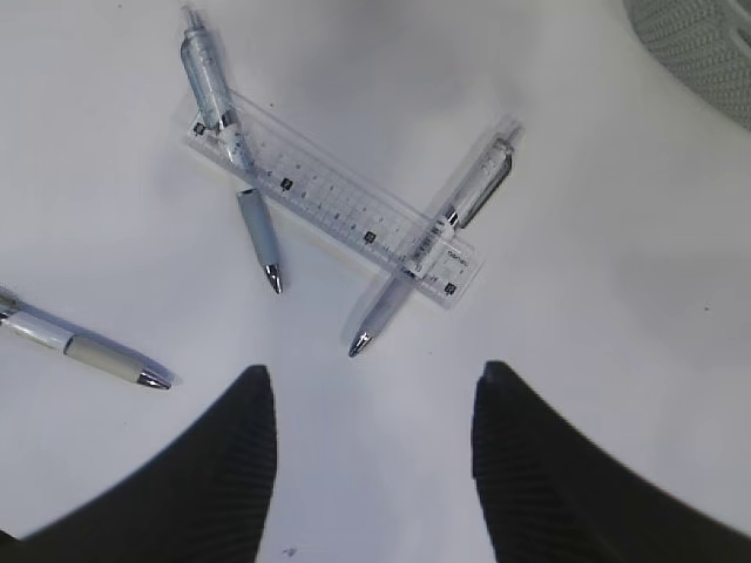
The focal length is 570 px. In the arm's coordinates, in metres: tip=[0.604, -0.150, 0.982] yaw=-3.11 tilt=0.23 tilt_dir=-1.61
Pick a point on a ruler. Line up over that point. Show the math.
Ruler: at (336, 201)
Going straight down, the gripper lands at: (360, 241)
Offset right in the picture ≈ -0.011 m
Offset up in the picture ≈ 0.020 m
Picture right, in the arm's axes = (cos(yaw), sin(yaw)) = (cos(-3.11), sin(-3.11)) = (-1.000, -0.032)
Picture up, in the arm's axes = (-sin(yaw), cos(yaw)) = (0.032, -1.000)
Move = offset right · picture right + offset up · picture up = -0.011 · (-1.000, -0.032) + 0.020 · (0.032, -1.000) = (0.012, -0.020) m
New position = tip + move = (0.604, -0.150) + (0.012, -0.020) = (0.616, -0.170) m
Length of the move = √(0.012² + (-0.020)²) = 0.023 m
Lined up before the move (within 0.02 m)? 0.023 ≥ 0.02, so no
